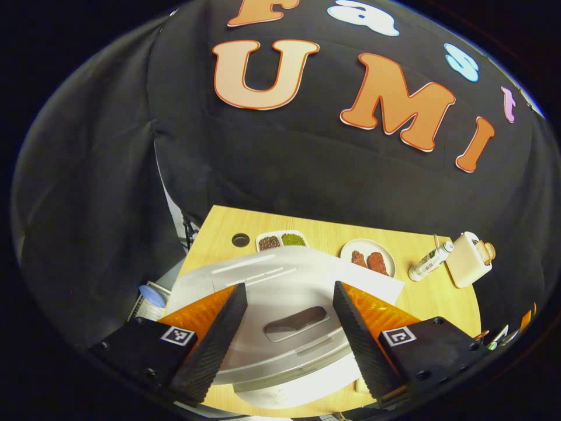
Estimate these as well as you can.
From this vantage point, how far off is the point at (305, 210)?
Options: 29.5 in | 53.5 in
29.5 in

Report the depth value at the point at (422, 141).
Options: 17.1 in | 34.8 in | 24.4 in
17.1 in

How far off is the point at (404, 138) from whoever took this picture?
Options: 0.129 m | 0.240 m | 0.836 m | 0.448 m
0.448 m

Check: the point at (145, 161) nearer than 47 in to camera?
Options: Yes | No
Yes

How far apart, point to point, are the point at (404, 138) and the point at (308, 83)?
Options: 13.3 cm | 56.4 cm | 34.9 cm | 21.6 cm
34.9 cm

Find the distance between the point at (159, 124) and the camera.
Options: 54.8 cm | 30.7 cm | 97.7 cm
54.8 cm

